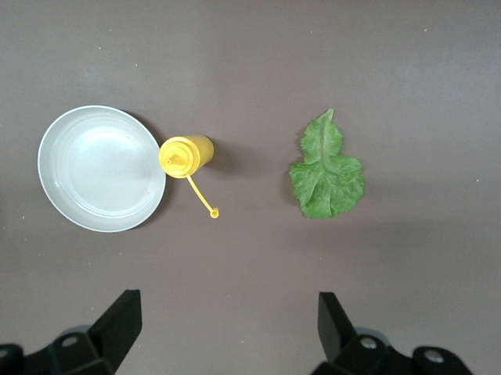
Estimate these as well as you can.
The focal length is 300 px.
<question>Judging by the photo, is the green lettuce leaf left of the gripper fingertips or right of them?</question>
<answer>right</answer>
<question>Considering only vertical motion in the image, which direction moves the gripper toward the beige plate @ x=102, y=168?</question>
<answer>up</answer>
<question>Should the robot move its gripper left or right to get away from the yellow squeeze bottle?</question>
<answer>right</answer>
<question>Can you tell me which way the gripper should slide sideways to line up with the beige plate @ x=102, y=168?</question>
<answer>left</answer>
